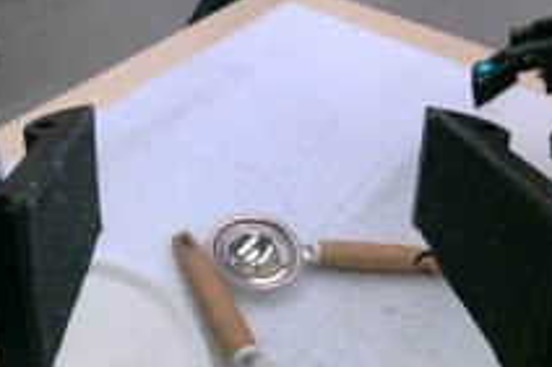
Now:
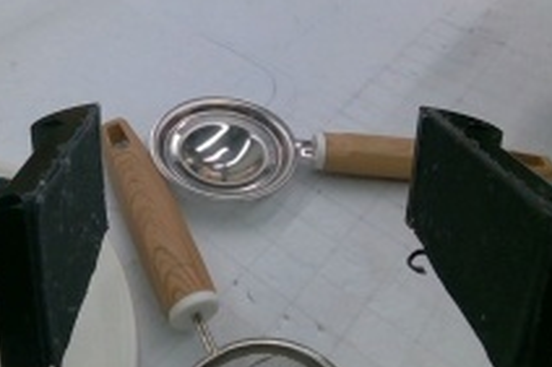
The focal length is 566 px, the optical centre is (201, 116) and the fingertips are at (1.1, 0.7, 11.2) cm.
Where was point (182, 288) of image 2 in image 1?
[238, 343]
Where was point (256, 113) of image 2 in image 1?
[274, 225]
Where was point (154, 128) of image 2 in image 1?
[209, 237]
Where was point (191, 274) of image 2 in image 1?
[242, 335]
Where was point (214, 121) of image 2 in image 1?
[247, 231]
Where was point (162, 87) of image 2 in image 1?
[209, 205]
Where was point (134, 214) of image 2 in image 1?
[204, 299]
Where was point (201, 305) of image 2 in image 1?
[249, 354]
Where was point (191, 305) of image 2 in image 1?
[243, 354]
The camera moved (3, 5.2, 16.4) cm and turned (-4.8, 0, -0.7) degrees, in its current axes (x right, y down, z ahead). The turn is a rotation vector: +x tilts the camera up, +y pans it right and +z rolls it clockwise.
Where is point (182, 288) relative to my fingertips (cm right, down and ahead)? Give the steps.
Match in image 1: (238, 343)
Lens distortion: small
Corrected for the turn = (238, 343) rotated by (4.8, 0, 0.7) degrees = (235, 290)
Shift in x = 235 − 182 = 53 px
Pixels from centre = 235 − 201 = 34 px
Depth = (focal length × move right − pixels from centre × move ahead) ÷ shift = (566 × 3 − 34 × 16.4) ÷ 53 = (1698 − 557.6) ÷ 53 = 1140.4 ÷ 53 = 21.5 cm
Right of the camera = (x − centre x) × depth ÷ focal length = (182 − 201) × 21.5 ÷ 566 = -0.7 cm
Down from the camera = (y − centre y) × depth ÷ focal length = (288 − 116) × 21.5 ÷ 566 = 6.5 cm
From the fingertips = (right, down, depth) − fingertips = (-0.7, 6.5, 21.5) − (1.1, 0.7, 11.2) = (-1.8, 5.8, 10.3) cm
Would closing now pinch that exact spot? no
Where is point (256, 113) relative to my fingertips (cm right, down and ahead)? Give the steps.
Match in image 1: (274, 225)
Lens distortion: small
Corrected for the turn = (274, 225) rotated by (4.8, 0, 0.7) degrees = (272, 177)
Shift in y = 177 − 113 = 64 px
Pixels from centre = 177 − 116 = 61 px
Depth = (focal length × move down − pixels from centre × move ahead) ÷ shift = (566 × 5.2 − 61 × 16.4) ÷ 64 = (2943.2 − 1000.4) ÷ 64 = 1942.8 ÷ 64 = 30.4 cm
Right of the camera = (x − centre x) × depth ÷ focal length = (256 − 201) × 30.4 ÷ 566 = 3.0 cm
Down from the camera = (y − centre y) × depth ÷ focal length = (113 − 116) × 30.4 ÷ 566 = -0.2 cm
From the fingertips = (right, down, depth) − fingertips = (3.0, -0.2, 30.4) − (1.1, 0.7, 11.2) = (1.9, -0.9, 19.2) cm
Would closing now pinch that exact spot? no
